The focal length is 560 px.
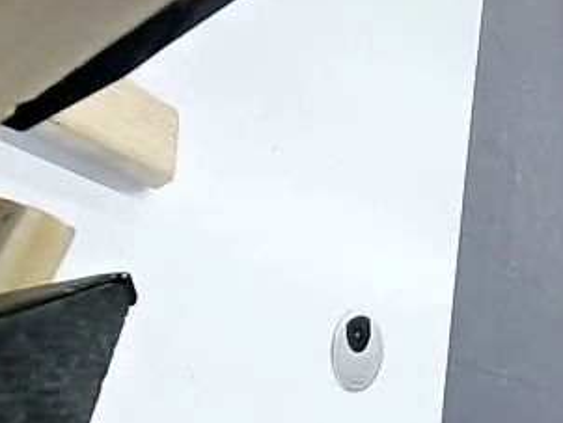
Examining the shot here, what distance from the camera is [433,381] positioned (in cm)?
47.4

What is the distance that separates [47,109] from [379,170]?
1.186 ft

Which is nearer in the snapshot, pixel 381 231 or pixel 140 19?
pixel 140 19

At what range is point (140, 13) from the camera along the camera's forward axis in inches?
2.78

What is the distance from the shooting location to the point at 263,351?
1.124ft

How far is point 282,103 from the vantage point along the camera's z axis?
38.0 centimetres

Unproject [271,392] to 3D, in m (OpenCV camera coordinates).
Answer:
(-0.006, 0.110, 0.343)

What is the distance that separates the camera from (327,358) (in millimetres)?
382

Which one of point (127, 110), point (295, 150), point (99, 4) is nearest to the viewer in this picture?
point (99, 4)

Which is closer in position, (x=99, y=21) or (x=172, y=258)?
(x=99, y=21)

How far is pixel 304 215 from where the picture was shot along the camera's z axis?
382 mm

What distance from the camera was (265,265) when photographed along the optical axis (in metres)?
0.35

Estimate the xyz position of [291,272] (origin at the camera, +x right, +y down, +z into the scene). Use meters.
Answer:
(0.007, 0.040, 0.367)

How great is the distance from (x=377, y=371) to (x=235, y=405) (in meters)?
0.14

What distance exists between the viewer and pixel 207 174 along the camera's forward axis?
33.0 centimetres

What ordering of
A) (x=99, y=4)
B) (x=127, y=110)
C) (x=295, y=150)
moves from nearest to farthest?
1. (x=99, y=4)
2. (x=127, y=110)
3. (x=295, y=150)

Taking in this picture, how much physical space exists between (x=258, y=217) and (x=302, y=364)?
0.327 ft

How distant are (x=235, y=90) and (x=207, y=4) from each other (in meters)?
0.25

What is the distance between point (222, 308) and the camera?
12.81 inches

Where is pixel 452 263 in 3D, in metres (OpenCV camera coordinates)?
(0.161, 0.049, 0.518)

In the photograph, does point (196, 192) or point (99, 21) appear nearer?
point (99, 21)

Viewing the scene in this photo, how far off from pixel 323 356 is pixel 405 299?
0.11 metres

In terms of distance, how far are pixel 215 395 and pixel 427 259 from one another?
247mm
